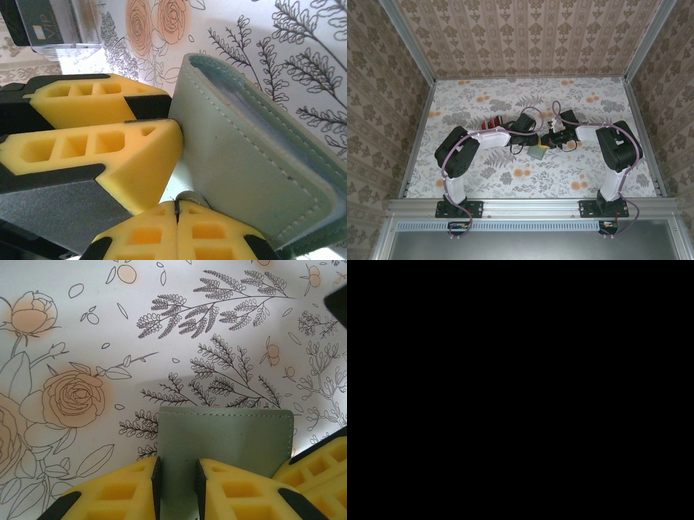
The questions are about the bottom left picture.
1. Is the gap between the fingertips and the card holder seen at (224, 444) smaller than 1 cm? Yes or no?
No
